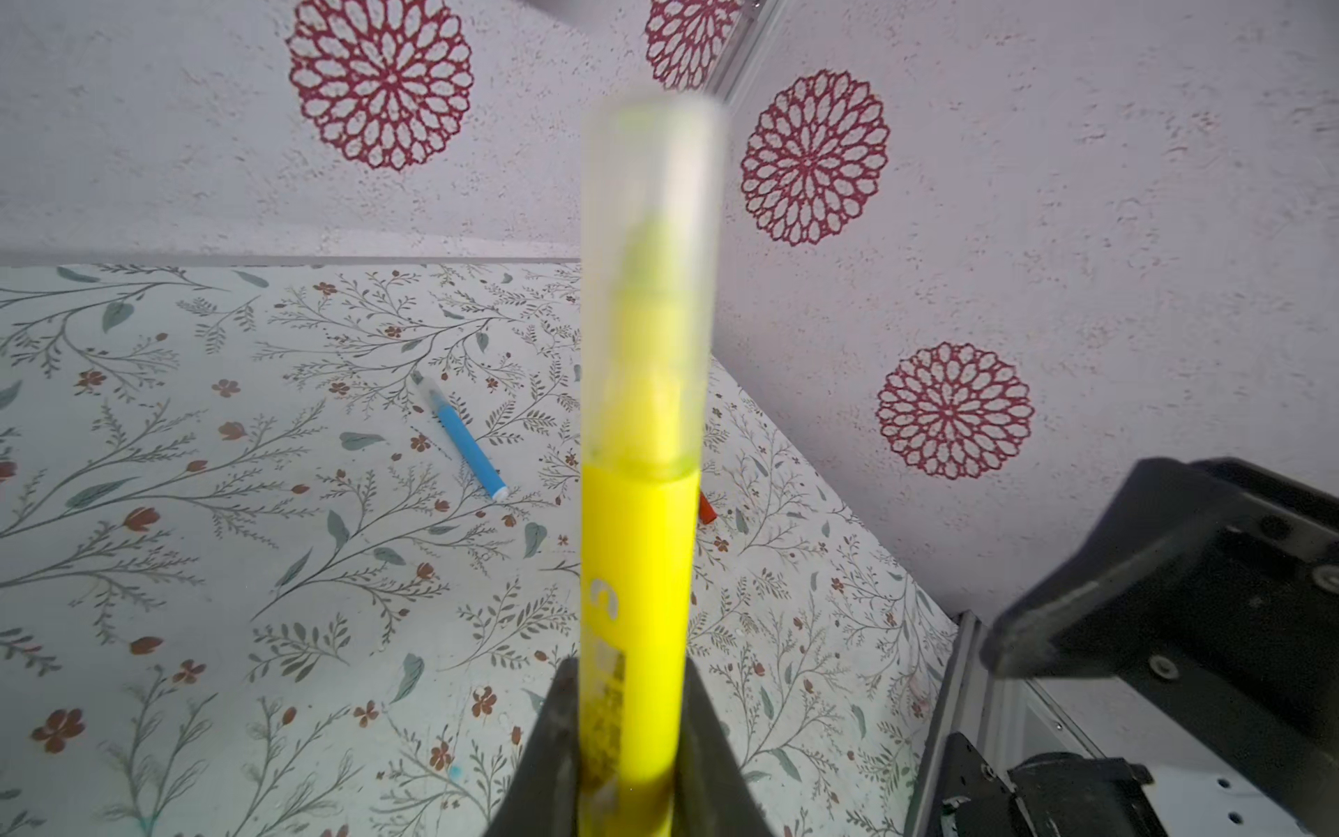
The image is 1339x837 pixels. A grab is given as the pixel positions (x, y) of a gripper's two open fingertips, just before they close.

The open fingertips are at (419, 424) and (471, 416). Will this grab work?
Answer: Yes

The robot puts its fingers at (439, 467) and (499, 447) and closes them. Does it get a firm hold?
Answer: Yes

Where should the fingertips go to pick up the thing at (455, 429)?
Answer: [[432, 453], [488, 437]]

